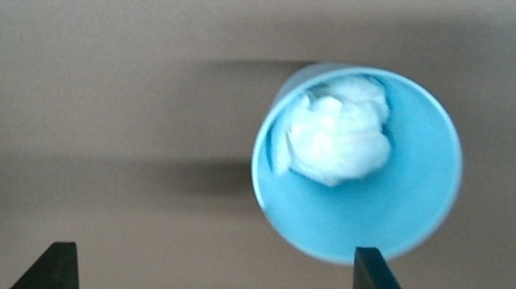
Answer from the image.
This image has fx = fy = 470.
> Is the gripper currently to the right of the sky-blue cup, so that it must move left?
No
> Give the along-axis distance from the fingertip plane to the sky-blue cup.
That'd be 1.6 in.
